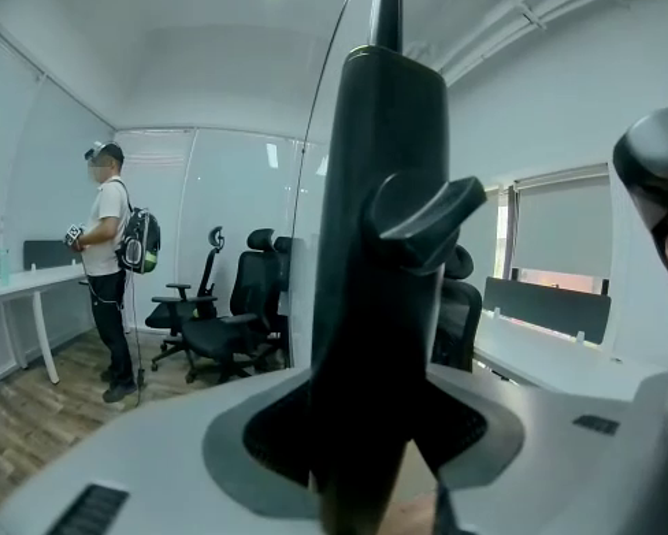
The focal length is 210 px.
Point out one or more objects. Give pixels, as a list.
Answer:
- black knob (423, 205)

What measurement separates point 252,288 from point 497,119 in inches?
96.27

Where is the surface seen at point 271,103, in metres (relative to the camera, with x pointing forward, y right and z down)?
(2.018, -0.779, -1.910)

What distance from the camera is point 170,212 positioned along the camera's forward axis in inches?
75.80

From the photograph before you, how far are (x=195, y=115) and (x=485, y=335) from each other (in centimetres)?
328.7

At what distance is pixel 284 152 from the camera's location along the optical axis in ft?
7.08

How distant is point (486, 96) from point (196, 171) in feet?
9.76

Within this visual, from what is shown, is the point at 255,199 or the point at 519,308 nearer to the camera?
the point at 519,308

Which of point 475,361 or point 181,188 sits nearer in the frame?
point 475,361

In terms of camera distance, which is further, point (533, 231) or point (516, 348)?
point (533, 231)

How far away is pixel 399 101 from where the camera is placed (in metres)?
0.07

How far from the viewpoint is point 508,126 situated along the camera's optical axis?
3.555ft

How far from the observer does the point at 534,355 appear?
0.57 meters

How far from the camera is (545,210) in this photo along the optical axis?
96.4 cm

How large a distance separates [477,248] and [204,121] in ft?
10.27

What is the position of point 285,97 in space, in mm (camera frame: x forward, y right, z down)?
(2039, -632, -2010)

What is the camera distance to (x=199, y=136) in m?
1.90

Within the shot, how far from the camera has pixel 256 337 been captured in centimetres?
144.5
